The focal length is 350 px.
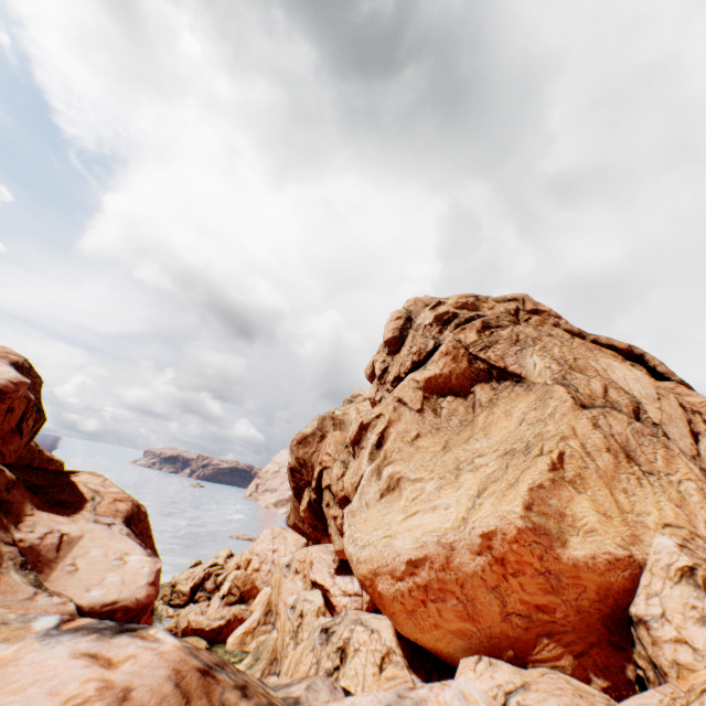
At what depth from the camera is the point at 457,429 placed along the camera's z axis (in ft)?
69.5

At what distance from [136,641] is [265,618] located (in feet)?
145

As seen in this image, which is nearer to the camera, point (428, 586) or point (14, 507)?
point (428, 586)

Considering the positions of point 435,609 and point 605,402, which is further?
point 605,402

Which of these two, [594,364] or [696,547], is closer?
[696,547]

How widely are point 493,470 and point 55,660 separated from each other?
16720mm

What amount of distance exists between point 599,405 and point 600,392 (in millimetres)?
1504

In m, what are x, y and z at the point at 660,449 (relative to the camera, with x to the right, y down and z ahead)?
(15.38, 4.83, 17.67)

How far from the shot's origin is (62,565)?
687 inches

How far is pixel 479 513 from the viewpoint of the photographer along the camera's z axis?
47.5 feet

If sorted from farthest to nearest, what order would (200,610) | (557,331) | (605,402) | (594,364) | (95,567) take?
1. (200,610)
2. (557,331)
3. (594,364)
4. (605,402)
5. (95,567)

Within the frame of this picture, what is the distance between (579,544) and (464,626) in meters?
5.41

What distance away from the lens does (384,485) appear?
18359 millimetres

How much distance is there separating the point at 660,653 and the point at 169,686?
14913 millimetres

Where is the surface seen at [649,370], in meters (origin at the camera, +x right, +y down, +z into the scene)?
(25.36, 1.46, 30.22)

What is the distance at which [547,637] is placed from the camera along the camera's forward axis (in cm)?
1309

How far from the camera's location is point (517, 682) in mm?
11172

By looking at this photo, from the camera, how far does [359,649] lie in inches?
597

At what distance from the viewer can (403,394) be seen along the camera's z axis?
76.8 feet

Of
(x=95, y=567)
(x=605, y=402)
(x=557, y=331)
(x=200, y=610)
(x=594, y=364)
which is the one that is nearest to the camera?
(x=95, y=567)

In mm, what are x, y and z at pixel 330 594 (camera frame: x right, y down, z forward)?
(-1600, 17049, 24969)

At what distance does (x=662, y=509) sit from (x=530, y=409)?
21.8 ft

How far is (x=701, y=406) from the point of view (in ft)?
77.9
